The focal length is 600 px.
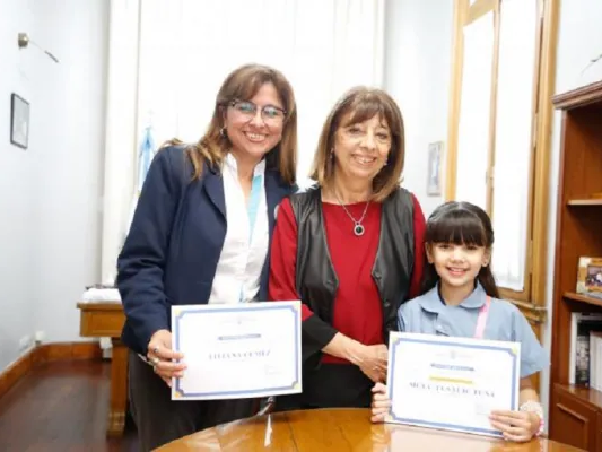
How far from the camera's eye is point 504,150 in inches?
144

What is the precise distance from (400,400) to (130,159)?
14.0 feet

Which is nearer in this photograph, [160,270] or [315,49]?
[160,270]

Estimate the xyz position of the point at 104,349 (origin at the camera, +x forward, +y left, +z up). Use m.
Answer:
(5.07, 1.65, -1.04)

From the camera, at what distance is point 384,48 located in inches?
219

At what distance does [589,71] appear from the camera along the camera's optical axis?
2.88 m

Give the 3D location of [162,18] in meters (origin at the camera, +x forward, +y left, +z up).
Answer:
(5.15, 1.18, 1.77)

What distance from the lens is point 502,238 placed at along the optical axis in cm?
368

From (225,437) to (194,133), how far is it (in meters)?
4.24

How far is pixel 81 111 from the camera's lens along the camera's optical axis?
17.0 ft

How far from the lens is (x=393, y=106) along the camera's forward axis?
5.06 feet

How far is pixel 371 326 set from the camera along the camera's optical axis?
151cm

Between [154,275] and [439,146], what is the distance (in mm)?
3639

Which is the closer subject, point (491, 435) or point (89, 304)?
point (491, 435)

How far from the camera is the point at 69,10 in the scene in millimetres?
5130

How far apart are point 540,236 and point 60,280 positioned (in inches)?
153

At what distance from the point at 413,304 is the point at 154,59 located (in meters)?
4.25

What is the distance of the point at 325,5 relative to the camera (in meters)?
5.39

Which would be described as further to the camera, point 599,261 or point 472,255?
point 599,261

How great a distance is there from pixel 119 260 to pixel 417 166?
3.95m

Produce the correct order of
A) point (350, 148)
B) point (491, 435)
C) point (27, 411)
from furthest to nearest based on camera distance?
point (27, 411) > point (350, 148) > point (491, 435)

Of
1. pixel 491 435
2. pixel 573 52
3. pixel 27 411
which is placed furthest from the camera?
pixel 27 411

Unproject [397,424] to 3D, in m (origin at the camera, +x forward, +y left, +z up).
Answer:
(1.33, -0.21, -0.44)
